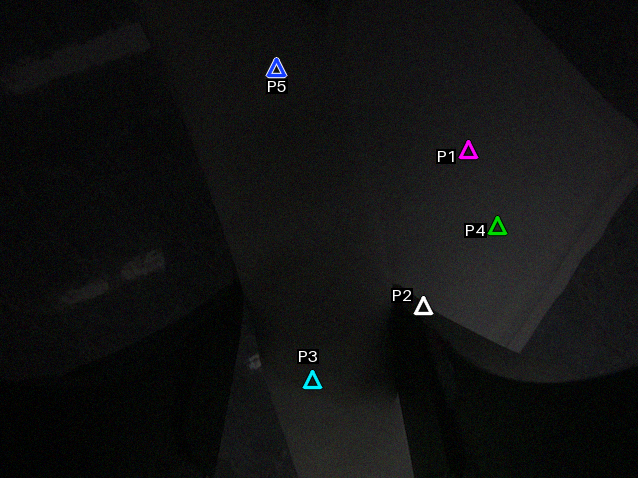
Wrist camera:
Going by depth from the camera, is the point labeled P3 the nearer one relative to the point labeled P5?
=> no
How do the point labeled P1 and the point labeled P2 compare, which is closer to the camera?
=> the point labeled P2
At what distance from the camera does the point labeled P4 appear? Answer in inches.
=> 6.7 inches
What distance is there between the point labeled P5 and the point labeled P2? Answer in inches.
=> 3.2 inches
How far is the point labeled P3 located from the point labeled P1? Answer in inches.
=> 4.2 inches
